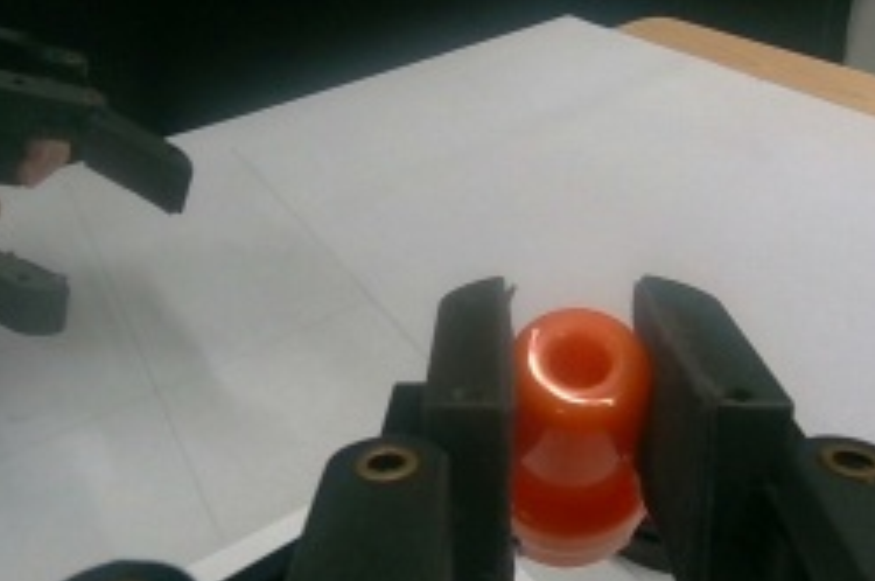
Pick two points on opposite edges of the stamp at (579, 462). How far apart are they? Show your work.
Real size ≈ 3.2 cm
Opposite edges: (577, 565), (584, 310)
Apparent size = sqrt((584 - 577)^2 + (565 - 310)^2) = 255 px
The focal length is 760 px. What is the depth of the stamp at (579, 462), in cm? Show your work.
Depth = focal length * real size / apparent size = 760 * 3.2 / 255 = 9.5 cm
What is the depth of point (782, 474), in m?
0.072
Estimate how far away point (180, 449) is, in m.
0.266
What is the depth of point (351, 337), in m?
0.307
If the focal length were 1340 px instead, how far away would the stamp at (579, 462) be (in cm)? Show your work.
Depth = focal length * real size / apparent size = 1340 * 3.2 / 255 = 16.8 cm
